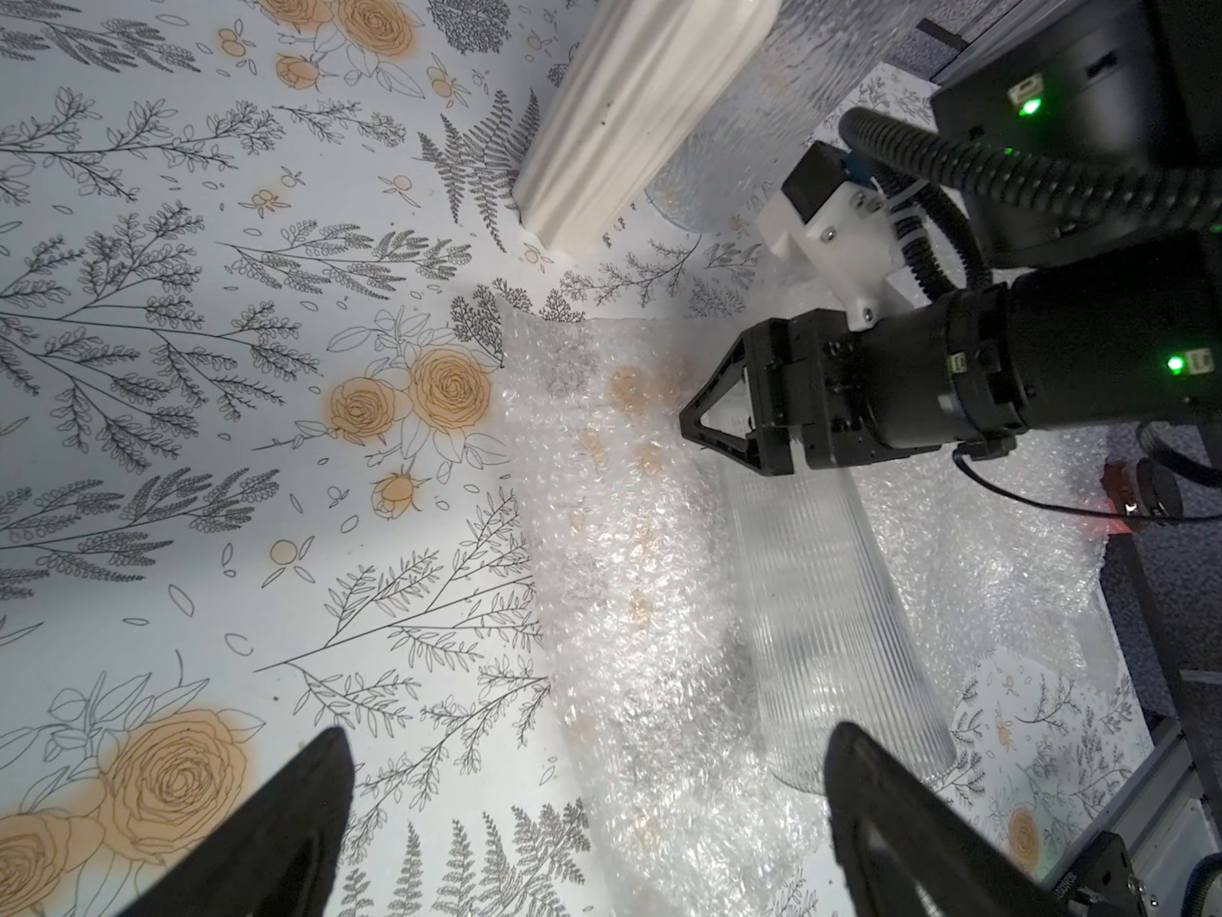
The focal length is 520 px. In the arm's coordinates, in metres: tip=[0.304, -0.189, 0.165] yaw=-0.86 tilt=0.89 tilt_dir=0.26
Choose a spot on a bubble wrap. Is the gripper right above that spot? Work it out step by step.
Bubble wrap: pixel (705, 832)
Going straight down, the gripper lands at: (420, 683)
Offset right in the picture ≈ 0.149 m
Offset up in the picture ≈ -0.073 m
Picture right, in the arm's axes = (cos(yaw), sin(yaw)) = (cos(-0.86), sin(-0.86)) = (0.652, -0.758)
Picture up, in the arm's axes = (-sin(yaw), cos(yaw)) = (0.758, 0.652)
Move = offset right × picture right + offset up × picture up = 0.149 × (0.652, -0.758) + (-0.073) × (0.758, 0.652) = (0.042, -0.161) m
New position = tip + move = (0.304, -0.189) + (0.042, -0.161) = (0.346, -0.350) m
Distance to move = √(0.042² + (-0.161)²) = 0.166 m
Lined up (within 0.02 m)? 0.166 ≥ 0.02, so no
